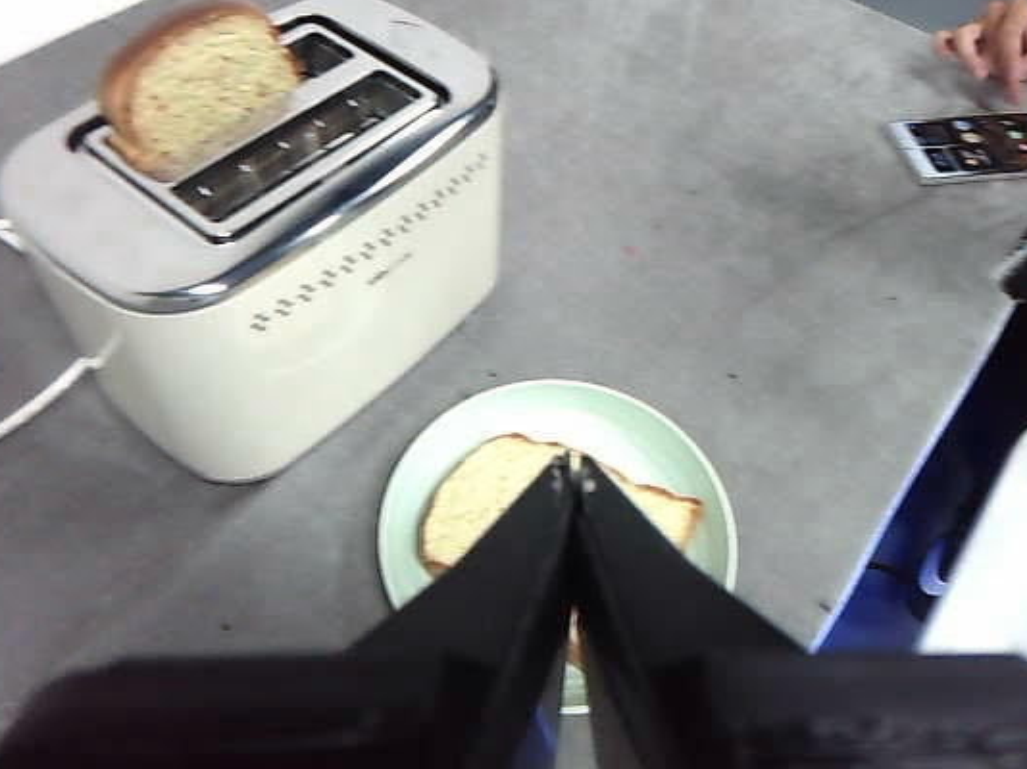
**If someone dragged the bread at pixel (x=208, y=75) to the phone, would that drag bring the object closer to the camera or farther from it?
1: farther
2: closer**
1: farther

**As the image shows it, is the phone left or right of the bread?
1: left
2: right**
2: right

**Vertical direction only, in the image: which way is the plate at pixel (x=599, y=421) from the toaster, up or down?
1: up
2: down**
2: down

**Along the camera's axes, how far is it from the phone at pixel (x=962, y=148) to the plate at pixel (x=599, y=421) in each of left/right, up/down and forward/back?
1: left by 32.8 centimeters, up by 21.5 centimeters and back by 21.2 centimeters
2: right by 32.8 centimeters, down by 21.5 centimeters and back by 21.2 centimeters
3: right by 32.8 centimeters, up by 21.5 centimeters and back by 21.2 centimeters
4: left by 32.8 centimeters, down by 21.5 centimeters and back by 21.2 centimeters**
4: left by 32.8 centimeters, down by 21.5 centimeters and back by 21.2 centimeters

